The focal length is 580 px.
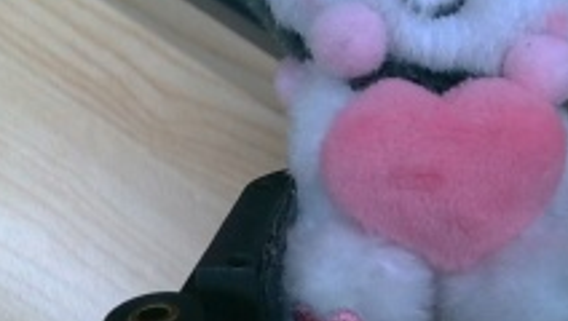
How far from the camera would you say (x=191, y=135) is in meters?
0.196

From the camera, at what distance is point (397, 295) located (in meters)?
0.065

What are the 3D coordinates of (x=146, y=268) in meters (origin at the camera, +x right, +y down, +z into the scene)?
(-0.043, 0.035, 0.192)

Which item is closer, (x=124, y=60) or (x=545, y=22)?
(x=545, y=22)

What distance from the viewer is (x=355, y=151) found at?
65 mm

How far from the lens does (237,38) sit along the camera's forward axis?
0.199 meters

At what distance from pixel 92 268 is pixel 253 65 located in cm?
8.2

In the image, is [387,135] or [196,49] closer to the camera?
[387,135]

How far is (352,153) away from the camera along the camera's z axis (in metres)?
0.065

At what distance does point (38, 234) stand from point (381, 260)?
0.157m

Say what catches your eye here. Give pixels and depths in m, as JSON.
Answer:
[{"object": "plush toy", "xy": [446, 129], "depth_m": 0.062}]

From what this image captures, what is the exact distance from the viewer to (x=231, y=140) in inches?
7.68

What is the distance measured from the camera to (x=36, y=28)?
0.674 ft

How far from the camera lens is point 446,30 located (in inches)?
2.67

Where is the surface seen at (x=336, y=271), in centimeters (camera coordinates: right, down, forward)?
(0.6, 1.3, 6.8)
